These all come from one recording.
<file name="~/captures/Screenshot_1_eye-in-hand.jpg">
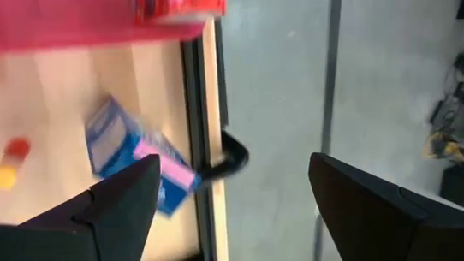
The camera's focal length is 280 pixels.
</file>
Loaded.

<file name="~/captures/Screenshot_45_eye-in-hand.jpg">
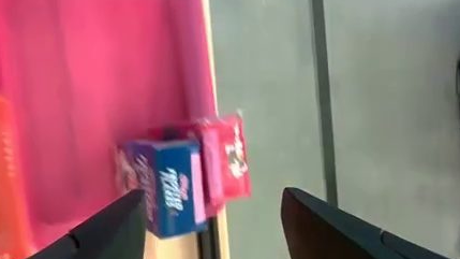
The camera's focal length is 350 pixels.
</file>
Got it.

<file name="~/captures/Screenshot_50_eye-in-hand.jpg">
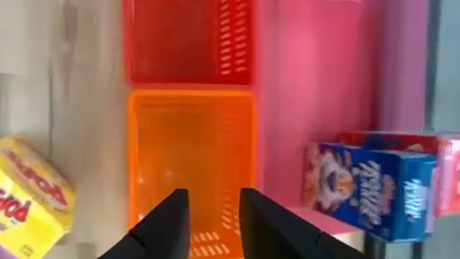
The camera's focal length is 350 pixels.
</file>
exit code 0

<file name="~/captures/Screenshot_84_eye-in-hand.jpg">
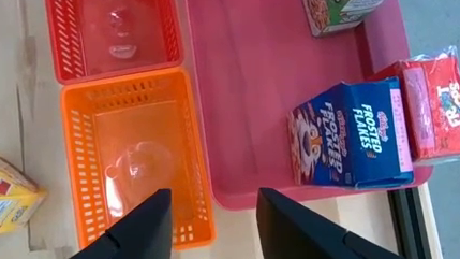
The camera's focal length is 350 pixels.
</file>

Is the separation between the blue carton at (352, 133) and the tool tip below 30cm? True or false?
True.
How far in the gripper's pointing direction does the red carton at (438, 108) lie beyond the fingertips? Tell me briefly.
About 12.5cm, forward only.
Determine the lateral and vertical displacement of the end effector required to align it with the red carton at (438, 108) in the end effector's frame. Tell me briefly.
Translate 15.1cm to the right and 0.1cm up.
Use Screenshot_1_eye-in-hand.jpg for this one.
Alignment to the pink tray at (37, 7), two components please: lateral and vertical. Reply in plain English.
16.9cm to the left and 6.5cm up to line up with the pink tray at (37, 7).
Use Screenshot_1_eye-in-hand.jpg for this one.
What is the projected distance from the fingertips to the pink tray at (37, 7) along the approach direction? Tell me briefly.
Something like 16.8cm.
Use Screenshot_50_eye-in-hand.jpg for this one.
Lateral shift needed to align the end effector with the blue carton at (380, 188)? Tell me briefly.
Roughly 15.1cm to the right.
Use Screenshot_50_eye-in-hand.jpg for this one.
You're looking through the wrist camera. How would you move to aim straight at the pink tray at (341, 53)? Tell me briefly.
Correction is 16.2cm to the right and 1.8cm up.
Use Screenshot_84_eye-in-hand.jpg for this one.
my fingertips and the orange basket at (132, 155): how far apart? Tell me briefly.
About 25.0cm.
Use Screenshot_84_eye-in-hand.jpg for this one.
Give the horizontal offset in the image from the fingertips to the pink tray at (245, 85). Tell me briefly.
I'd say 4.5cm to the right.
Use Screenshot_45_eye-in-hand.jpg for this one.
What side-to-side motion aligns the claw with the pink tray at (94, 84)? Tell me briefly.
11.1cm to the left, more or less.
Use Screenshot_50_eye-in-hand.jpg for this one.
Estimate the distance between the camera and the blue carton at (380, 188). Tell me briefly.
It's about 29.6cm away.
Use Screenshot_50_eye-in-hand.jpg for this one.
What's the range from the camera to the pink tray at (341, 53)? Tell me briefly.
Estimated at 39.7cm.
